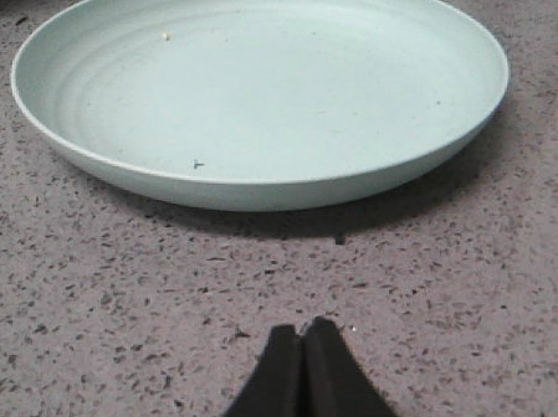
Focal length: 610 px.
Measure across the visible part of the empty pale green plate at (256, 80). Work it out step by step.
Physical size ≈ 18.2 cm
Opposite edges: (11, 90), (507, 90)
Size in the image = 507 - 11 = 496 px
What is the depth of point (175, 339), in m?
0.169
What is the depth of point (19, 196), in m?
0.218
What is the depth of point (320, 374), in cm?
9.1
